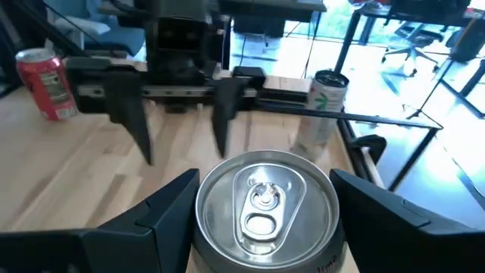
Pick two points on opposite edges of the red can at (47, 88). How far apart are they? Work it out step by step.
True size ≈ 12.9 cm
Edges: (34, 49), (58, 120)
Size in the image = √((58 - 34)² + (120 - 49)²) = 75 px
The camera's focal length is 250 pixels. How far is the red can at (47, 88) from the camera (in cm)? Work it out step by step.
Depth = focal length × true size / size in the image = 250 × 12.9 / 75 = 43.0 cm
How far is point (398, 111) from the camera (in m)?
2.31
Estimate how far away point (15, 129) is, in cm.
45.2
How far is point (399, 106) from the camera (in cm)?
239.1
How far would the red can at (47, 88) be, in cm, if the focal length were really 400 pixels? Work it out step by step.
Depth = focal length × true size / size in the image = 400 × 12.9 / 75 = 68.8 cm
